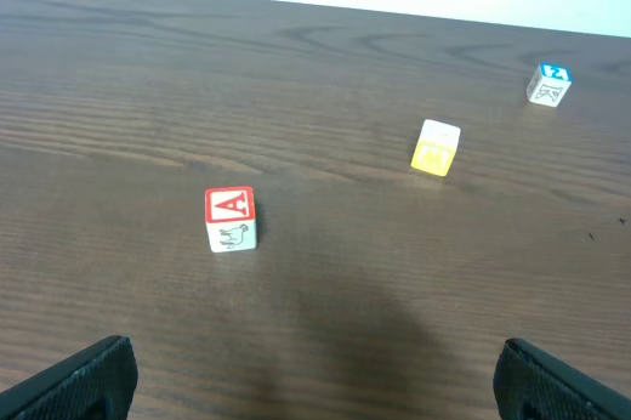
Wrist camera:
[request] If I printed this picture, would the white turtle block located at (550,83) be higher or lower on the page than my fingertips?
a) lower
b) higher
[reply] b)
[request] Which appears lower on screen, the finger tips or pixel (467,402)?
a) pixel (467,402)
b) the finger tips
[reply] a)
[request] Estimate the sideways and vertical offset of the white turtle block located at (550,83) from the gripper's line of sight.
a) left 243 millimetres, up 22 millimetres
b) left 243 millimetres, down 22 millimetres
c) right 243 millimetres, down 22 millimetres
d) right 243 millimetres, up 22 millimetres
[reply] d)
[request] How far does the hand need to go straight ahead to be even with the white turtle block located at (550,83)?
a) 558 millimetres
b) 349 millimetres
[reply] b)
